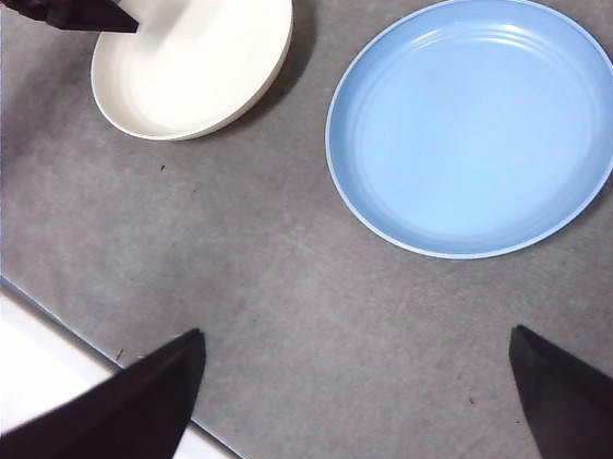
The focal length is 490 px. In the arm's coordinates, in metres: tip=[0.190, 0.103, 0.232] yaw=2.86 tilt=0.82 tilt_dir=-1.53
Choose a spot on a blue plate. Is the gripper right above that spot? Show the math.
Blue plate: at (475, 123)
Going straight down, the gripper lands at: (462, 396)
Gap right in the image ≈ 0.024 m
Gap up in the image ≈ 0.187 m
Image right, in the arm's axes = (cos(yaw), sin(yaw)) = (cos(2.86), sin(2.86)) = (-0.961, 0.278)
Image up, in the arm's axes = (-sin(yaw), cos(yaw)) = (-0.278, -0.961)
Move = gap right · image right + gap up · image up = 0.024 · (-0.961, 0.278) + 0.187 · (-0.278, -0.961) = (-0.075, -0.173) m
Target = tip + move = (0.190, 0.103) + (-0.075, -0.173) = (0.115, -0.070) m
Distance to move = √((-0.075)² + (-0.173)²) = 0.189 m
Lined up (within 0.02 m)? 0.189 ≥ 0.02, so no
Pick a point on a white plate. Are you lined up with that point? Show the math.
White plate: at (196, 52)
Going straight down, the gripper lands at: (462, 396)
Gap right in the image ≈ -0.214 m
Gap up in the image ≈ 0.295 m
Image right, in the arm's axes = (cos(yaw), sin(yaw)) = (cos(2.86), sin(2.86)) = (-0.961, 0.278)
Image up, in the arm's axes = (-sin(yaw), cos(yaw)) = (-0.278, -0.961)
Move = gap right · image right + gap up · image up = -0.214 · (-0.961, 0.278) + 0.295 · (-0.278, -0.961) = (0.124, -0.343) m
Target = tip + move = (0.190, 0.103) + (0.124, -0.343) = (0.314, -0.240) m
Distance to move = √(0.124² + (-0.343)²) = 0.365 m
Lined up (within 0.02 m)? 0.365 ≥ 0.02, so no
